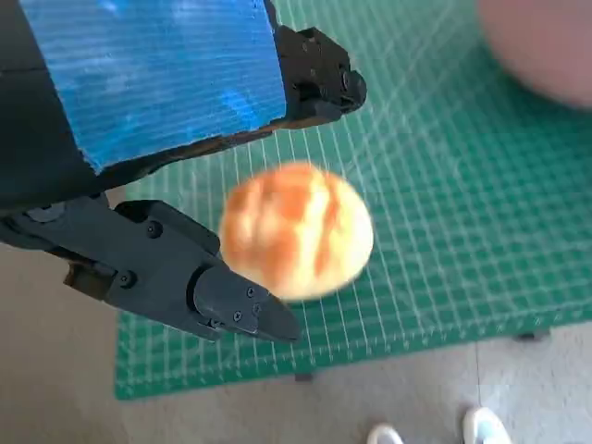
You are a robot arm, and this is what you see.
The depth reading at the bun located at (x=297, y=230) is 6.4 inches.
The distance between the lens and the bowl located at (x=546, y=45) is 6.8 inches.
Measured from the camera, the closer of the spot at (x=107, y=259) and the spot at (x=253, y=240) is the spot at (x=107, y=259).
